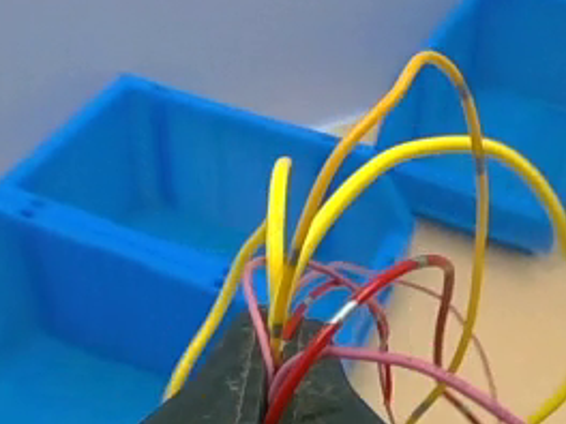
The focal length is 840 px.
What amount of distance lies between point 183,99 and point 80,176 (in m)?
0.090

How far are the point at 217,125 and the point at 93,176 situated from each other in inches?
3.82

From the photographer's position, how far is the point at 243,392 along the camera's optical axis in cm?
10.3

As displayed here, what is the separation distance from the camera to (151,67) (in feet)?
2.122

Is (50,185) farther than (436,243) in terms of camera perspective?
No

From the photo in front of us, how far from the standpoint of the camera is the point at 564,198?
0.598 metres

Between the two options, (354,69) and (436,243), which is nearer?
(436,243)

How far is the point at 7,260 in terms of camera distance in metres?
0.533

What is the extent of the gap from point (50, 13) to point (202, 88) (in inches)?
5.69

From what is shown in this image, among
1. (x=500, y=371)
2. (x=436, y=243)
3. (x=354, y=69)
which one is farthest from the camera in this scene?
(x=354, y=69)

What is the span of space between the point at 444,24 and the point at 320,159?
19.6 centimetres

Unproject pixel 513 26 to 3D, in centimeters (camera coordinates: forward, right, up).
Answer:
(75.9, 21.0, 16.8)

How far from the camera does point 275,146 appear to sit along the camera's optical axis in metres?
0.586

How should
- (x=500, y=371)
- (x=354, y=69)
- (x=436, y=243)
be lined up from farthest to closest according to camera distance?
(x=354, y=69)
(x=436, y=243)
(x=500, y=371)

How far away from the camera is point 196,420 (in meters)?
0.094

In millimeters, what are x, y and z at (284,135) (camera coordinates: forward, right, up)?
(578, 1, 52)

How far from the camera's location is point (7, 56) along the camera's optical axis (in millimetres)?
581

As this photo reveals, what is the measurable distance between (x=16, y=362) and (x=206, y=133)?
0.672ft

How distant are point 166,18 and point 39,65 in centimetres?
9.8

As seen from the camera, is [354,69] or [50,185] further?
[354,69]

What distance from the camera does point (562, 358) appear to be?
1.869 feet

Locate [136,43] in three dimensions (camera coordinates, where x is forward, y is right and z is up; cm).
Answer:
(62.7, -10.8, 12.4)

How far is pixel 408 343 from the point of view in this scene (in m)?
0.580
